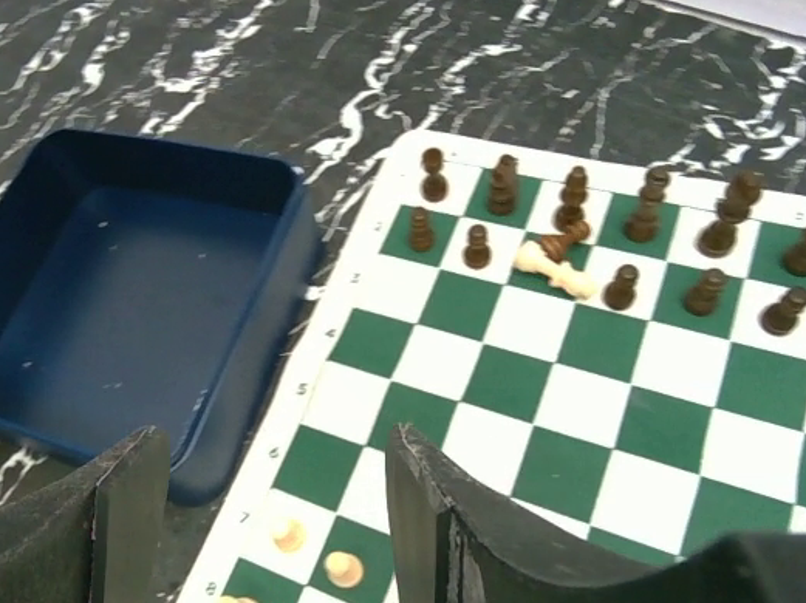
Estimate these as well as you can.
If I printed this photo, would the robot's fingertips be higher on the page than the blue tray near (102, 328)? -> no
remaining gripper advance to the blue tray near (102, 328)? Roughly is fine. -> 20 cm
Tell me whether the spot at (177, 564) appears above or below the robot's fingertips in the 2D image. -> below
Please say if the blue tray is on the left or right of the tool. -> left
